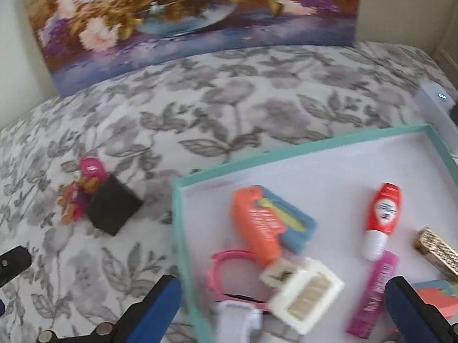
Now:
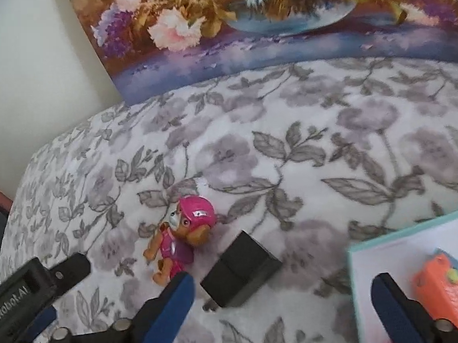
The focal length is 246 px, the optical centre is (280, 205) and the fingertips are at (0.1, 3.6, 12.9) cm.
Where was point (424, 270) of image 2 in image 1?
[232, 196]
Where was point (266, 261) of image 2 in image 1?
[127, 197]
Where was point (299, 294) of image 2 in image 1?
[151, 223]
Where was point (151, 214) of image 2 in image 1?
[67, 178]
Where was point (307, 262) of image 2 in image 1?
[159, 199]
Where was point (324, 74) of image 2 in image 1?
[205, 64]
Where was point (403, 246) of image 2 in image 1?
[231, 185]
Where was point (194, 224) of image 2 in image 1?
[88, 176]
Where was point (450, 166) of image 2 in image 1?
[291, 125]
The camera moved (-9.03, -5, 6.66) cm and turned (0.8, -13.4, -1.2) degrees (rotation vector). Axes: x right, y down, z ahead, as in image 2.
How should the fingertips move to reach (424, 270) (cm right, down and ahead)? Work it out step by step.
Match in image 1: (232, 196)
Lens distortion: too large to triangulate
Depth by eye ≈ 14.5 cm
Right of the camera ≈ 10.0 cm
Down from the camera ≈ 4.5 cm
Offset = (right, down, depth) - fingertips = (10.0, 4.5, 14.5) - (0.1, 3.6, 12.9) = (9.9, 0.9, 1.6) cm
Between the fingers? no
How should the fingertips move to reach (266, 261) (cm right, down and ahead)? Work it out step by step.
Match in image 1: (127, 197)
Lens distortion: too large to triangulate
Depth by eye ≈ 15.9 cm
Right of the camera = (x - centre x) · depth / focal length = (266 - 280) · 15.9 / 246 = -0.9 cm
Down from the camera = (y - centre y) · depth / focal length = (261 - 205) · 15.9 / 246 = 3.6 cm
Offset = (right, down, depth) - fingertips = (-0.9, 3.6, 15.9) - (0.1, 3.6, 12.9) = (-1.0, 0.0, 3.0) cm
Between the fingers? no
